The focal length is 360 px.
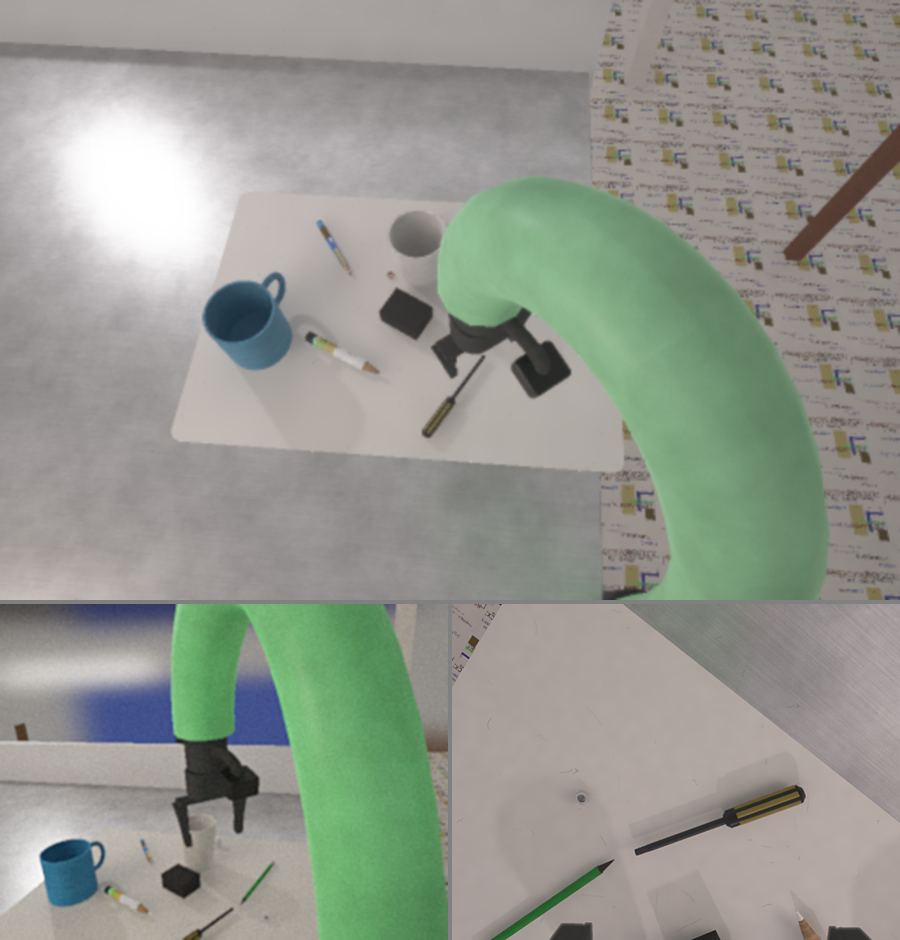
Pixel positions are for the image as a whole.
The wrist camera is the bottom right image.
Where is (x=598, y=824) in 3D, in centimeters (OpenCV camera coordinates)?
(-6.1, 4.1, 28.2)

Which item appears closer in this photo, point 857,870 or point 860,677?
point 860,677

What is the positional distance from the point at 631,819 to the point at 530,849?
8.6 centimetres

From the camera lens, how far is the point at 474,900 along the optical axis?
0.978 ft

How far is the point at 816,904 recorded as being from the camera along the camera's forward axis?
0.29 meters

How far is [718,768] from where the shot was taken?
0.27 metres

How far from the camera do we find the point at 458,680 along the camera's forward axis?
0.26m

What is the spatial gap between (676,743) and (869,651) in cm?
15.1

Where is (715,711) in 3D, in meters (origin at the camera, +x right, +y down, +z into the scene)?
(0.029, -0.044, 0.262)

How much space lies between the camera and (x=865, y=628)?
248 millimetres

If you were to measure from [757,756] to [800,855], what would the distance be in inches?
3.45

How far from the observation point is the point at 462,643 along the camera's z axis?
1.16 m

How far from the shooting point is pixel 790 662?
254 millimetres

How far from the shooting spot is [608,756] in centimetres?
27.0

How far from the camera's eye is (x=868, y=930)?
0.29m

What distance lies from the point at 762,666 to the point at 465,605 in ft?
4.03

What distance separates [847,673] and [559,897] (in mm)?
278

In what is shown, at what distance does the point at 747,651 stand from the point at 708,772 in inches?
3.57

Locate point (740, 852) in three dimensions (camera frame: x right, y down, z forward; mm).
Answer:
(51, 64, 284)

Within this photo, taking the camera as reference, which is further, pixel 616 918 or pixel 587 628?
pixel 616 918
